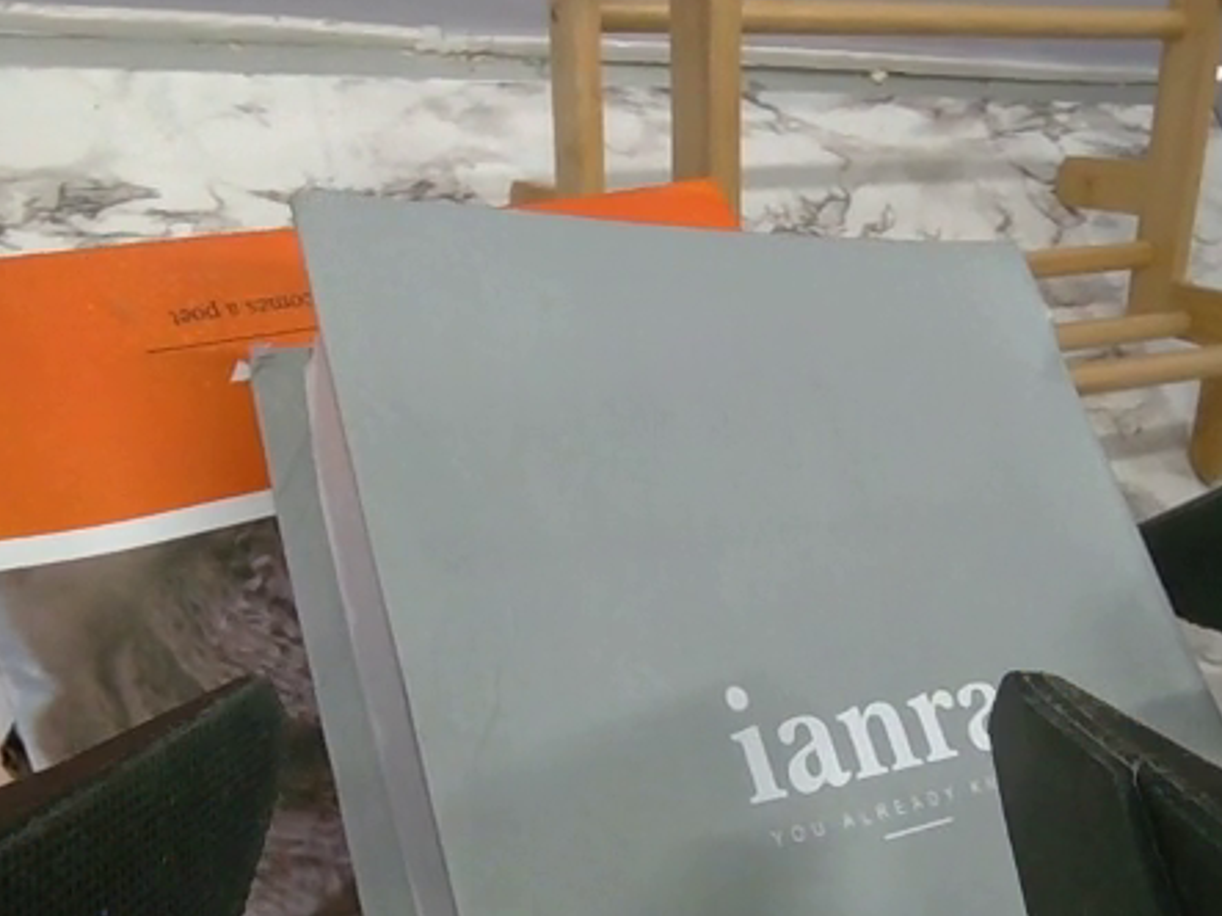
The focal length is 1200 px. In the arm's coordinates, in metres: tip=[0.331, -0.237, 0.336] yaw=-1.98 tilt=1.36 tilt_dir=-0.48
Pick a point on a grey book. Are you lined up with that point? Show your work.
Grey book: at (721, 509)
Where the gripper would land if it went straight down: (602, 738)
Gap right in the picture ≈ 0.020 m
Gap up in the picture ≈ 0.041 m
Picture right, in the arm's axes = (cos(yaw), sin(yaw)) = (cos(-1.98), sin(-1.98)) = (-0.398, -0.917)
Picture up, in the arm's axes = (-sin(yaw), cos(yaw)) = (0.917, -0.398)
Move = gap right × picture right + gap up × picture up = 0.020 × (-0.398, -0.917) + 0.041 × (0.917, -0.398) = (0.030, -0.035) m
Goal = tip + move = (0.331, -0.237) + (0.030, -0.035) = (0.361, -0.272) m
Length of the move = √(0.030² + (-0.035)²) = 0.046 m
Lined up (within 0.02 m)? 0.046 ≥ 0.02, so no
